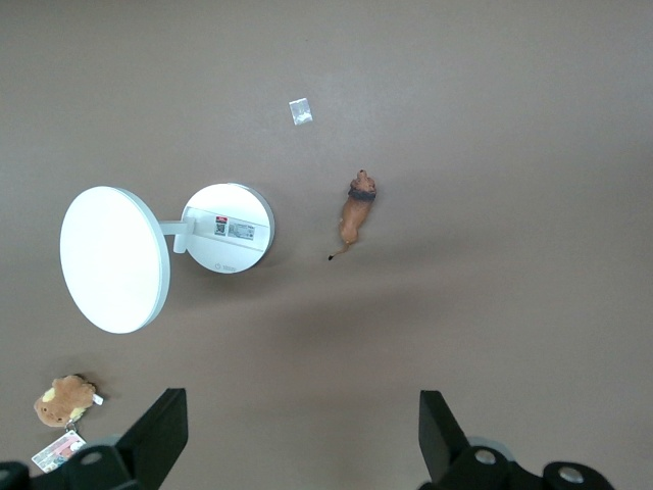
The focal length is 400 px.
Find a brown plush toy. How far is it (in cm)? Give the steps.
Pixel: (64, 399)
Edge pixels: (52, 384), (80, 418)
Apparent size = √((80 - 52)² + (418 - 384)²) = 44 px
True size ≈ 6.3 cm
Depth = focal length · true size / apparent size = 400 · 6.3 / 44 = 57.3 cm
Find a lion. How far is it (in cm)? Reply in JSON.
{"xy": [356, 211], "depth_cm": 49.2}
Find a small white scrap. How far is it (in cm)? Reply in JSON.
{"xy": [300, 112], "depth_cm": 51.1}
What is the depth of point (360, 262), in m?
0.55
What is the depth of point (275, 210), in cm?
53.6
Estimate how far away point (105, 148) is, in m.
0.52
